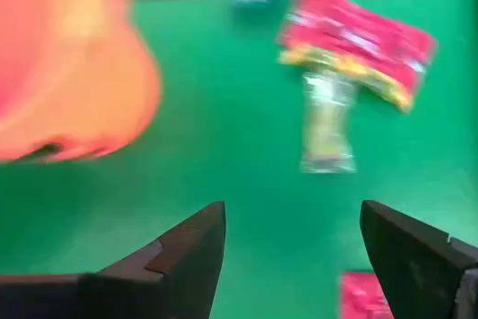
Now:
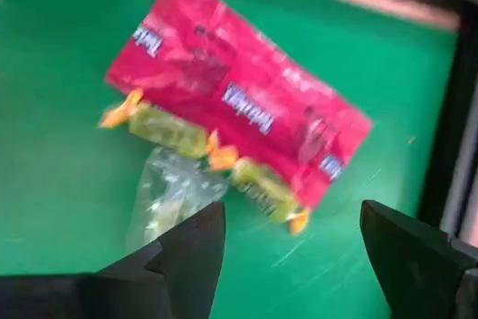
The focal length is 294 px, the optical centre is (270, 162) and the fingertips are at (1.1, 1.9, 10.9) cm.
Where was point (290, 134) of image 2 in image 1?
[385, 51]
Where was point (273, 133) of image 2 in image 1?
[375, 52]
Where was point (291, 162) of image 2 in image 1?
[390, 66]
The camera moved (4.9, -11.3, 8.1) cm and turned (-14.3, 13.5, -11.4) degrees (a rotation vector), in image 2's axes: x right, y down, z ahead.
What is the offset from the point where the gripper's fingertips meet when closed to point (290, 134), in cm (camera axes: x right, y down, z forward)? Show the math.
In image 1: (385, 51)
Lens distortion: small
Corrected for the turn = (385, 51) rotated by (14.3, -13.5, 11.4) degrees = (347, -10)
Disparity in y = -10 − 134 = -144 px
Pixels from centre = -10 − 162 = -172 px
Depth = (focal length × move down − pixels from centre × move ahead) ÷ disparity = (294 × (-11.3) − (-172) × 8.1) ÷ (-144) = (-3322.2 − (-1393.2)) ÷ (-144) = -1929 ÷ (-144) = 13.4 cm
Right of the camera = (x − centre x) × depth ÷ focal length = (290 − 270) × 13.4 ÷ 294 = 0.9 cm
Down from the camera = (y − centre y) × depth ÷ focal length = (134 − 162) × 13.4 ÷ 294 = -1.3 cm
From the fingertips = (right, down, depth) − fingertips = (0.9, -1.3, 13.4) − (1.1, 1.9, 10.9) = (-0.2, -3.2, 2.5) cm
Between the fingers? no
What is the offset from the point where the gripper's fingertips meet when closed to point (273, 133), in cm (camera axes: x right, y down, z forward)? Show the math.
In image 1: (375, 52)
Lens distortion: small
Corrected for the turn = (375, 52) rotated by (14.3, -13.5, 11.4) degrees = (338, -12)
Disparity in y = -12 − 133 = -145 px
Pixels from centre = -12 − 162 = -174 px
Depth = (focal length × move down − pixels from centre × move ahead) ÷ disparity = (294 × (-11.3) − (-174) × 8.1) ÷ (-145) = (-3322.2 − (-1409.4)) ÷ (-145) = -1912.8 ÷ (-145) = 13.2 cm
Right of the camera = (x − centre x) × depth ÷ focal length = (273 − 270) × 13.2 ÷ 294 = 0.1 cm
Down from the camera = (y − centre y) × depth ÷ focal length = (133 − 162) × 13.2 ÷ 294 = -1.3 cm
From the fingertips = (right, down, depth) − fingertips = (0.1, -1.3, 13.2) − (1.1, 1.9, 10.9) = (-1.0, -3.2, 2.3) cm
Between the fingers? no
